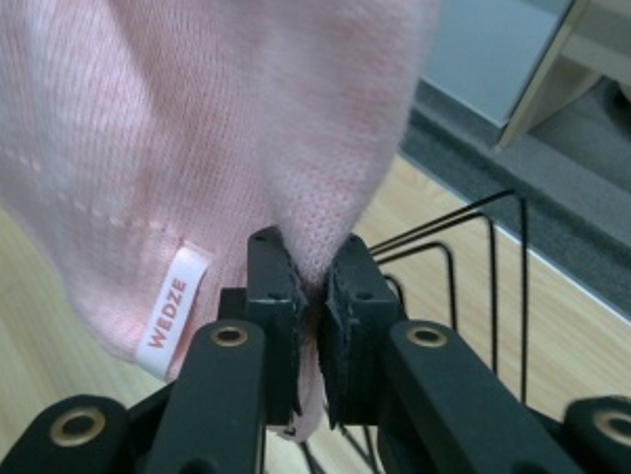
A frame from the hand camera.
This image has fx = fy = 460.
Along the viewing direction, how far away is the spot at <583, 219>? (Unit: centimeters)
~133 centimeters.
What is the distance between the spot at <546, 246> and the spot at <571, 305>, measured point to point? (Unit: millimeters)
~919 millimeters.
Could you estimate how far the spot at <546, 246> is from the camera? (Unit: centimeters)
~126 centimeters.
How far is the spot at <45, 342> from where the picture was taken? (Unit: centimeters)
~34 centimeters.
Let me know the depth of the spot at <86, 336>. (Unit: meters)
~0.34 meters.
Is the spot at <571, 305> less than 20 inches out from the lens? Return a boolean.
True
